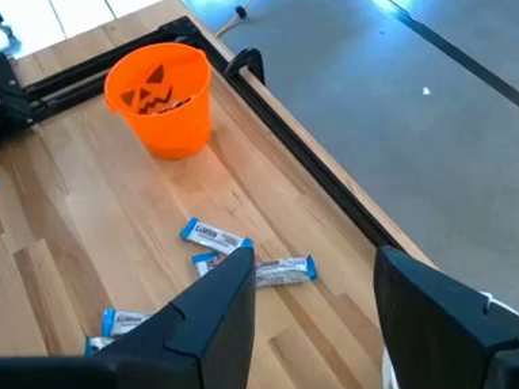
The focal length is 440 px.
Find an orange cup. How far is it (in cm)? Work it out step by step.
Location: (157, 80)
Opposite edges: (157, 44), (157, 156)
Apparent span = 156 - 44 = 112 px
Physical span ~ 16.8 cm
Depth = focal length * physical span / apparent span = 440 * 16.8 / 112 = 66.0 cm
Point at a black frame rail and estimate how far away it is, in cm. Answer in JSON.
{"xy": [71, 87], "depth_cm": 76.9}
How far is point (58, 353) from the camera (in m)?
0.517
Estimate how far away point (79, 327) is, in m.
0.534
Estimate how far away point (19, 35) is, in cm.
225.8
